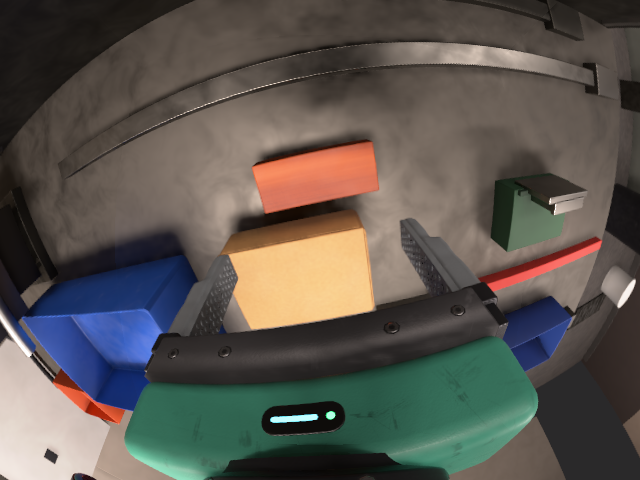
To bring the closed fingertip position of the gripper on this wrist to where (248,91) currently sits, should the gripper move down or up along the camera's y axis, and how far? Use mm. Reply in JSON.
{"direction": "up", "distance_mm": 169}

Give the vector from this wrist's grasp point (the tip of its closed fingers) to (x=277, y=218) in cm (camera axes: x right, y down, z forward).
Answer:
(-5.3, -3.5, 17.9)

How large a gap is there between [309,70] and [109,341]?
2.312ft

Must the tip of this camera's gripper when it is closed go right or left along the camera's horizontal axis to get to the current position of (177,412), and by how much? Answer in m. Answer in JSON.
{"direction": "left", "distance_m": 0.035}

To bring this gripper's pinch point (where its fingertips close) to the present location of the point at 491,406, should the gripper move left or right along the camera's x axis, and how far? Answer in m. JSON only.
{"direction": "right", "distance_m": 0.040}

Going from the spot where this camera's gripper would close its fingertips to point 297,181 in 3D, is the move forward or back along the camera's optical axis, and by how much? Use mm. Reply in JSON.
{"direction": "forward", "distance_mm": 127}

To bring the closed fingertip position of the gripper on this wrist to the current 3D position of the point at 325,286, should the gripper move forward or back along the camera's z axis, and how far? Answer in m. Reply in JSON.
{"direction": "forward", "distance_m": 0.152}

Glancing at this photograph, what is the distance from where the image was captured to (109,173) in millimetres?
296

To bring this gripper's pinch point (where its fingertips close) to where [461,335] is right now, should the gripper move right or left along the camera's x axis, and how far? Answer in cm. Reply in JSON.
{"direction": "right", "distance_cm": 4.1}

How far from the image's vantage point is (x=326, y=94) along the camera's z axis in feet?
0.898

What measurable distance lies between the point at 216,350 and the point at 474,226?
15.81 inches

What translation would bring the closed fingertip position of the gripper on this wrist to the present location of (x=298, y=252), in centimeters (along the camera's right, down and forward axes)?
(-2.1, 0.7, 12.9)

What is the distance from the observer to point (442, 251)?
11.6 centimetres

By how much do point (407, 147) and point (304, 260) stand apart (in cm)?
19.1

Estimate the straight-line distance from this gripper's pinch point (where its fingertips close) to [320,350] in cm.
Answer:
10.1

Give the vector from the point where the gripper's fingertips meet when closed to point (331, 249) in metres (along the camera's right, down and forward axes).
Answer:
(0.016, 0.004, 0.129)

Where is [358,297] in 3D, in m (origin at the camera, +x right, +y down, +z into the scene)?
(0.049, 0.074, 0.327)

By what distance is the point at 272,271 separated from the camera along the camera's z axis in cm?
30.4

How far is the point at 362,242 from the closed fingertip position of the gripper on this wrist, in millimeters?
136

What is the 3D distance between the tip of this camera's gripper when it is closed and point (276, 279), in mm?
159
